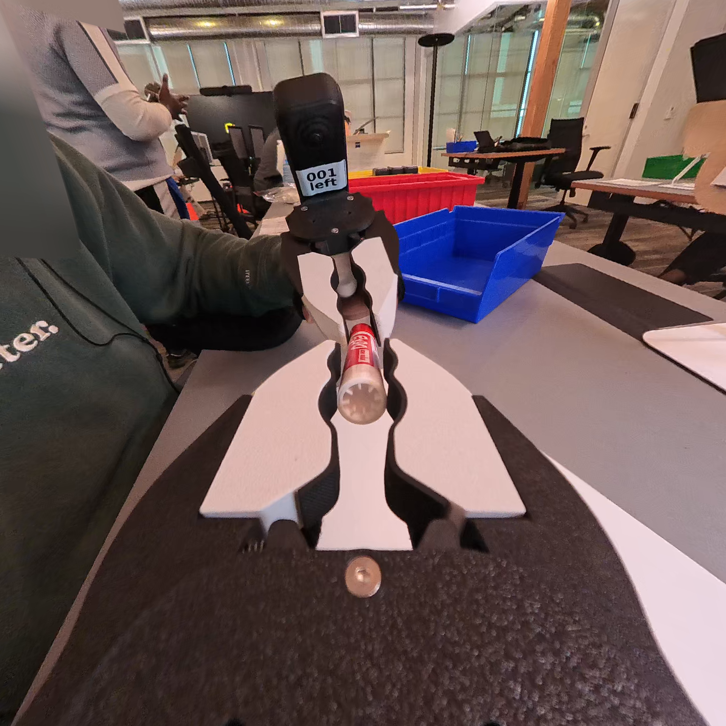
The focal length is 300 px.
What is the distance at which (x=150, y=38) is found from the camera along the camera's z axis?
4.80 m

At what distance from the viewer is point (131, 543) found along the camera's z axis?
0.189 feet

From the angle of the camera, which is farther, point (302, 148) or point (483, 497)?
point (302, 148)

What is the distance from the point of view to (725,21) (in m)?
3.15

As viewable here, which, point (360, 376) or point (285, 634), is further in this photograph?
point (360, 376)

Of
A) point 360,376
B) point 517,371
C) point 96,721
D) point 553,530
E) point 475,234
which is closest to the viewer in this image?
point 96,721

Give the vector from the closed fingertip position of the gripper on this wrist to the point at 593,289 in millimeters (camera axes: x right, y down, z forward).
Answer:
(389, -116, 369)

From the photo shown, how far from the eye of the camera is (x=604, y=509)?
0.21 m

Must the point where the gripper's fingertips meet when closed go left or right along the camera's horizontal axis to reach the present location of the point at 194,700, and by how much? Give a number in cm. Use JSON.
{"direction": "left", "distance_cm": 2.1}

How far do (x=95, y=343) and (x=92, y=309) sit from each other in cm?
3.8

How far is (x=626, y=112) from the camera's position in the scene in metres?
3.81

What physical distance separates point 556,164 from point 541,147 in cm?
108.8

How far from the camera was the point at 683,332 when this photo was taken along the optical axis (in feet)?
1.26

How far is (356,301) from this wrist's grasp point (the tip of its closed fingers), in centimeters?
15.1

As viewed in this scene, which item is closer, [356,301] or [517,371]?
[356,301]

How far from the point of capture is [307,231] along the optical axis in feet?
0.81

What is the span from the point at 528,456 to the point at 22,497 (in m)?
0.28

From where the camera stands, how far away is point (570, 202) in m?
4.41

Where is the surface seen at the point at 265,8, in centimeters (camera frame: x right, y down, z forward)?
(-139.8, -509.4, 437.2)

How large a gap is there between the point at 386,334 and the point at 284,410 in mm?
130

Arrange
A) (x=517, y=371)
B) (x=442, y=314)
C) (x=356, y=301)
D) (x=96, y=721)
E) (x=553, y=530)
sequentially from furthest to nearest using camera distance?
1. (x=442, y=314)
2. (x=517, y=371)
3. (x=356, y=301)
4. (x=553, y=530)
5. (x=96, y=721)

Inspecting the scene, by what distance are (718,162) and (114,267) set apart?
661 mm

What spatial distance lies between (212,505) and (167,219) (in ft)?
1.51

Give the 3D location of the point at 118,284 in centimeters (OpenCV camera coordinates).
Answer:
(-28.7, -9.3, 35.8)

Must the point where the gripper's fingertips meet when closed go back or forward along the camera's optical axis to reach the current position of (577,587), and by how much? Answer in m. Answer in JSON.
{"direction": "back", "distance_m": 0.093}

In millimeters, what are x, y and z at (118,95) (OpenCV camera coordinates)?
(-782, -856, 973)

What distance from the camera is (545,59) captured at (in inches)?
128.52
